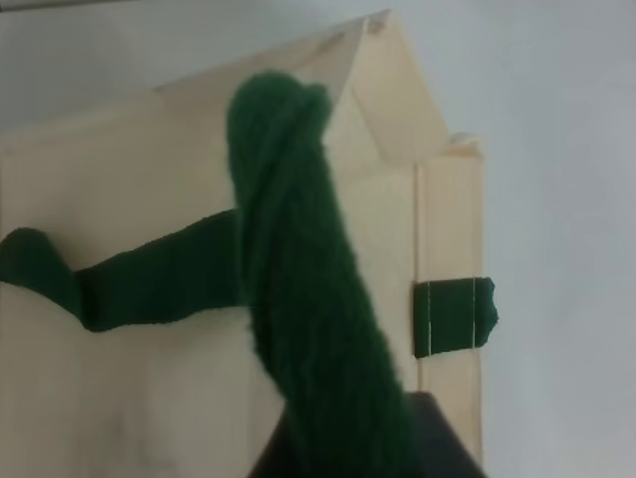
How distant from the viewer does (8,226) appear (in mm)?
471

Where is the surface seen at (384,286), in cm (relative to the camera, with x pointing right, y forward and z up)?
(3.7, 48.9, -2.6)

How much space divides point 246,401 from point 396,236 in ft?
0.406

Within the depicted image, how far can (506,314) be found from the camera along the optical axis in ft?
1.697

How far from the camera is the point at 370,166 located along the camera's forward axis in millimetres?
495

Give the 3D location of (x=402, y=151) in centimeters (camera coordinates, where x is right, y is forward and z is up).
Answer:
(4.9, 51.3, 5.0)

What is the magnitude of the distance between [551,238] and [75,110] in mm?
286

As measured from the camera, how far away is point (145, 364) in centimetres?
45.3

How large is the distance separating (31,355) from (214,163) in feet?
0.437

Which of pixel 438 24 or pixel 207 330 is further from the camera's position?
pixel 438 24

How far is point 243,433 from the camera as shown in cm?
45.8

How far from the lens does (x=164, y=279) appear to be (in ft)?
1.431

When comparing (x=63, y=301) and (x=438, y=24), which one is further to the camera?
(x=438, y=24)

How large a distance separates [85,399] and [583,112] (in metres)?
0.341

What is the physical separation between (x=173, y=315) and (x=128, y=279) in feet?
0.095

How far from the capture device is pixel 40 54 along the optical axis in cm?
50.8

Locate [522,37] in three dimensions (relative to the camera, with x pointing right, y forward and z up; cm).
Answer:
(12.9, 56.1, 12.7)

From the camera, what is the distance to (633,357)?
1.717 feet

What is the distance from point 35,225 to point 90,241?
3.0cm

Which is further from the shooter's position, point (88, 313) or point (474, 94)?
point (474, 94)

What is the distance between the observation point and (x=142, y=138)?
47.7 cm
